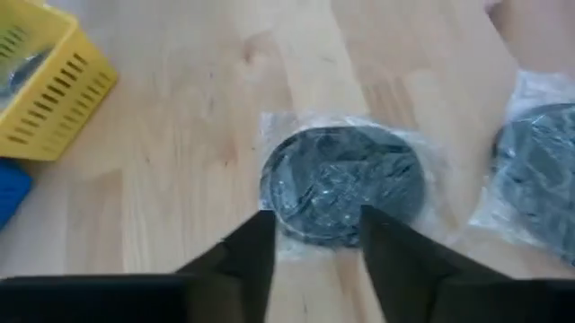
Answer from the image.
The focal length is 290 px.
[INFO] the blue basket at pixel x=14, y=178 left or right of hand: left
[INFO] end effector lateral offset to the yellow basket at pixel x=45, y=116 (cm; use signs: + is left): +18.8
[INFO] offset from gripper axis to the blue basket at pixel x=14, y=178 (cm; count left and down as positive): +21.5, +2.8
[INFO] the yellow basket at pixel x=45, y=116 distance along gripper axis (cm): 11.1
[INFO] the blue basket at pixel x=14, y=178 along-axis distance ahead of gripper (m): 0.100
